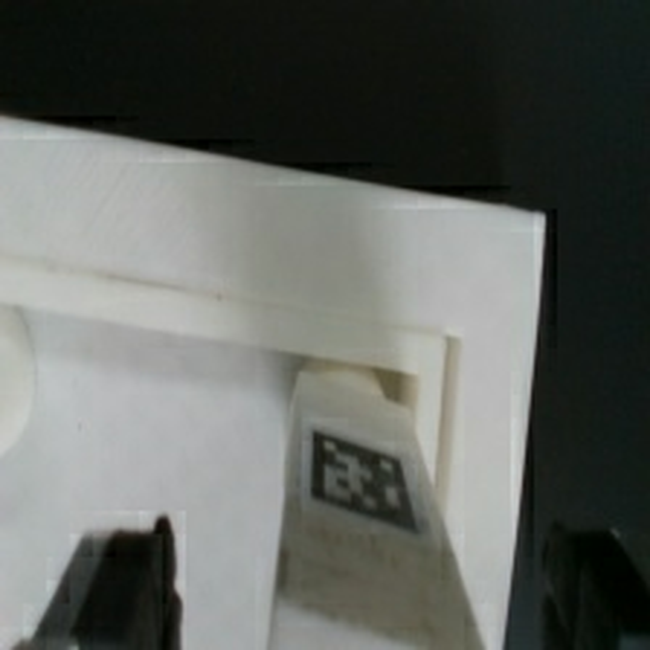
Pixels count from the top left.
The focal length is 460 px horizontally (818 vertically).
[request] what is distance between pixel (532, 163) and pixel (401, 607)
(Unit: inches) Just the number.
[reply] 4.3
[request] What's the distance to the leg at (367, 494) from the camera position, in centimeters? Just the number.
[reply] 8.7
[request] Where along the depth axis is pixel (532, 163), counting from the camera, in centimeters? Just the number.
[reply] 14.6
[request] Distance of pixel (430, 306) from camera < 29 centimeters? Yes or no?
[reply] Yes
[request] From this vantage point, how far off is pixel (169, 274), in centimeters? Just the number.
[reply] 12.0
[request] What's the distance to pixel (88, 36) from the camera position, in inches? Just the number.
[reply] 5.5
